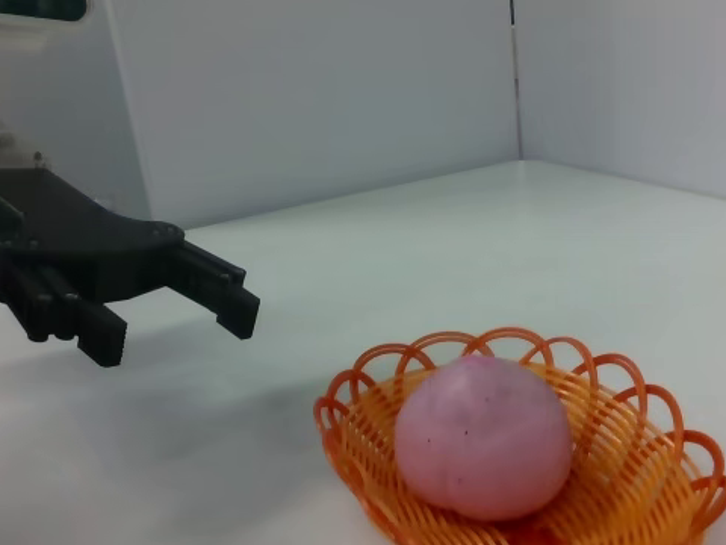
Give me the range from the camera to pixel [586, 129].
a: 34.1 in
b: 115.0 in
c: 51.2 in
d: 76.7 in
a
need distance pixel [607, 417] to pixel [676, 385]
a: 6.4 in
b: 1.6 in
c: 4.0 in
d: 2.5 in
c
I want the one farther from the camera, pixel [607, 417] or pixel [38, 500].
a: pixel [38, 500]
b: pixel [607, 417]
a
